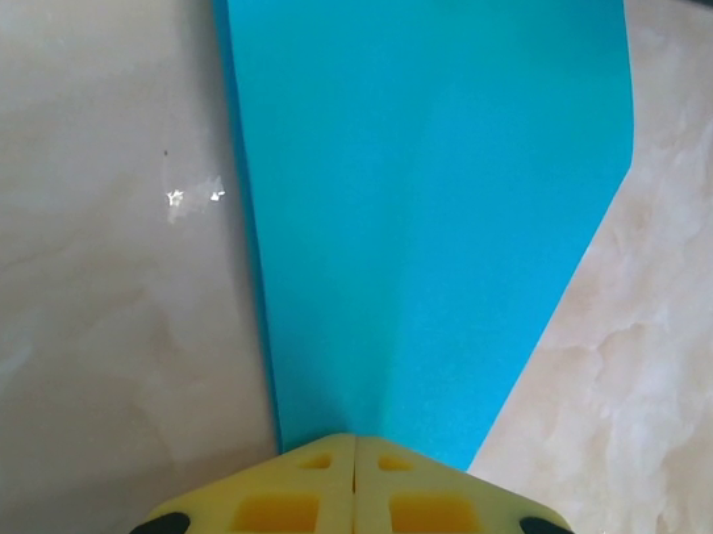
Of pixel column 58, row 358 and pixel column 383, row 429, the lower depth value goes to pixel column 58, row 358.
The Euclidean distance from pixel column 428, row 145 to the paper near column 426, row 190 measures 8mm.
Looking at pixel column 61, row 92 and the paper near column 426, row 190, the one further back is the paper near column 426, row 190.
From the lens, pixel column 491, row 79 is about 101mm away.
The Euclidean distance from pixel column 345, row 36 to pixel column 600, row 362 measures 98mm.
